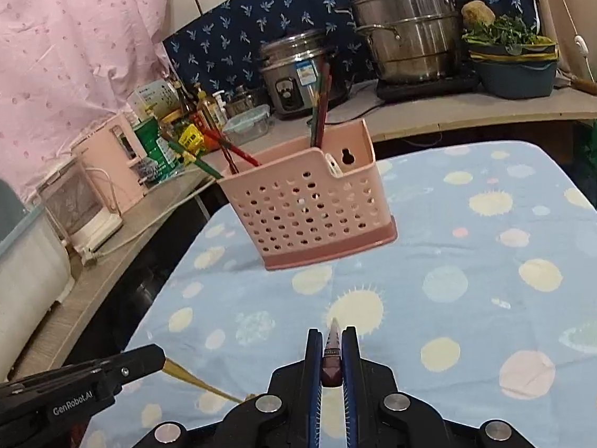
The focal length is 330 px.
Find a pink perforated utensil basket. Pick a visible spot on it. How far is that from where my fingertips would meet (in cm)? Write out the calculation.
Where the fingertips would meet: pixel (335, 349), depth ≈ 12.9 cm
Pink perforated utensil basket: pixel (303, 215), depth ≈ 38.7 cm
Forward = object depth - fingertip depth = 38.7 - 12.9 = 25.8 cm
Right of the fingertips ≈ -3.7 cm
Down from the fingertips ≈ -8.9 cm
Distance = sqrt(forward^2 + right^2 + down^2) = sqrt(25.8^2 + (-3.7)^2 + (-8.9)^2) = 27.5 cm
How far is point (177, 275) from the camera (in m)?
0.531
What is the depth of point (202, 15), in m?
0.953
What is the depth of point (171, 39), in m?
1.026
